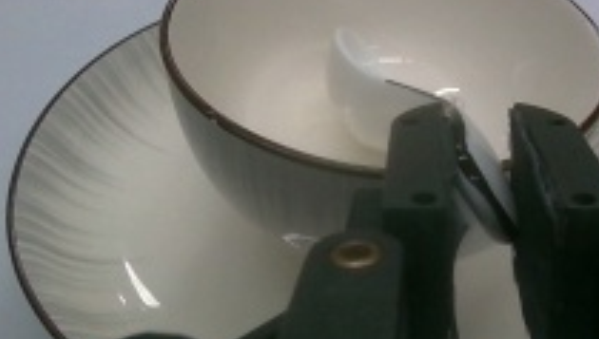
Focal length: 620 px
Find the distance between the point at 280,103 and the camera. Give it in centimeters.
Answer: Depth: 19.3cm.
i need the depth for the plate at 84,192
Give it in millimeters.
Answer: I'd estimate 196mm.
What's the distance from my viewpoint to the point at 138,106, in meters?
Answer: Looks like 0.219m.
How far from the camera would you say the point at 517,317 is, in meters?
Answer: 0.168m from the camera.
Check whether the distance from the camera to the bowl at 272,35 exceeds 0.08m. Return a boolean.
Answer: true
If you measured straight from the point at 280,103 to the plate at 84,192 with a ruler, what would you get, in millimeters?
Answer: Around 62mm, point to point.
